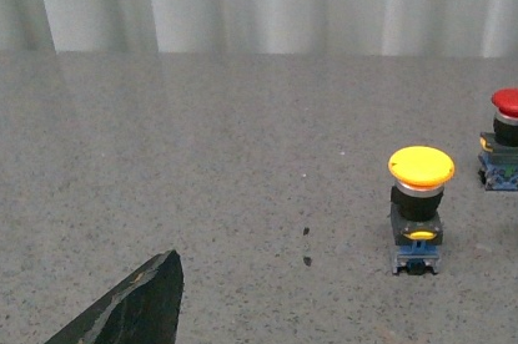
Find the true width of the yellow cap @ (416, 166).
a) 2.1 cm
b) 1.1 cm
c) 3.8 cm
c
I'm trying to tell which is farther from the camera, the red-capped button or the yellow cap @ (416, 166).
a) the red-capped button
b) the yellow cap
a
distance from the red-capped button @ (513, 101) to the yellow cap @ (416, 166)?
a) 24.9 cm
b) 13.2 cm
c) 7.0 cm
b
